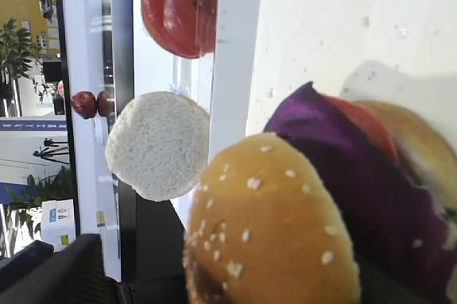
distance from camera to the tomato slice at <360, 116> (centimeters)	13
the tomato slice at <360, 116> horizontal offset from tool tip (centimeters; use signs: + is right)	+5
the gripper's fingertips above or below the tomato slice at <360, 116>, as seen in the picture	below
